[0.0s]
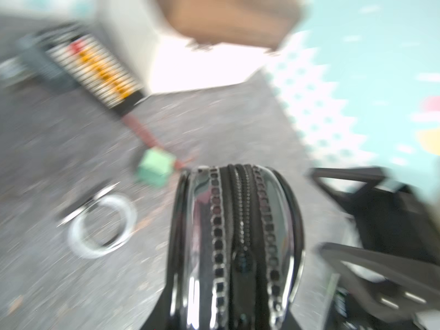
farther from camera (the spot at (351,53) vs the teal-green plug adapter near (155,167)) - the spot at (351,53)
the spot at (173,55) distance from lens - 26.0 centimeters
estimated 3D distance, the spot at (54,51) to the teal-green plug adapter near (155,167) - 20.7 centimeters
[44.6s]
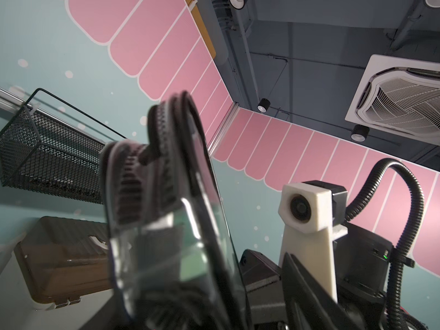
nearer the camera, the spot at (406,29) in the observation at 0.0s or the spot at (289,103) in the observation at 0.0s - the spot at (406,29) in the observation at 0.0s
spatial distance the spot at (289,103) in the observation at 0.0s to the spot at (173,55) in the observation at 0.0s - 54.5 centimeters
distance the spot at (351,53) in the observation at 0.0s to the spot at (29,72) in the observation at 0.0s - 72.0 centimeters
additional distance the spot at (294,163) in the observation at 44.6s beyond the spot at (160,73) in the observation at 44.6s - 20.3 centimeters
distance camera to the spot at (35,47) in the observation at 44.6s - 36.7 centimeters
